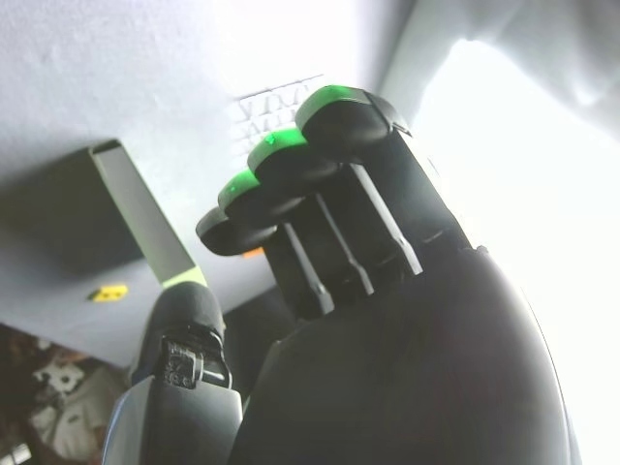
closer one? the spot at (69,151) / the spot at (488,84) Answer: The spot at (69,151).
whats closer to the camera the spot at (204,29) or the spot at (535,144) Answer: The spot at (204,29).
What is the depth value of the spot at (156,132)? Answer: 33.3 centimetres.
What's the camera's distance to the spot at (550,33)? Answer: 29.2 centimetres.
